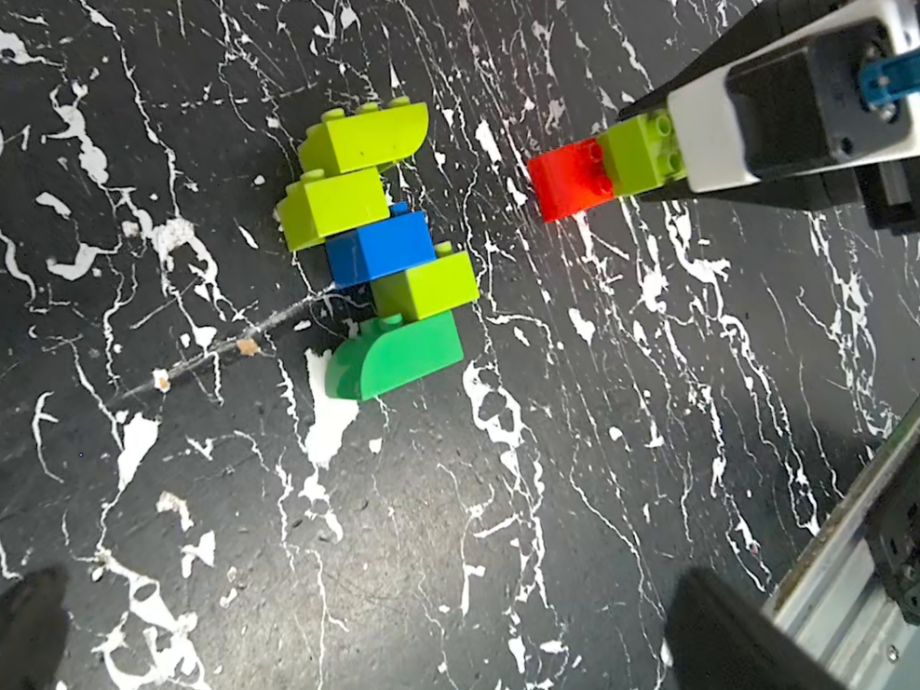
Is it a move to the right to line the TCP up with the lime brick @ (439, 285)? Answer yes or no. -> Yes
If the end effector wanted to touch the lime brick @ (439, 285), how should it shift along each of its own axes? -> 2.6 cm right, 3.1 cm down and 14.7 cm forward
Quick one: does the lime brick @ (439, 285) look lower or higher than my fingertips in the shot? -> Higher
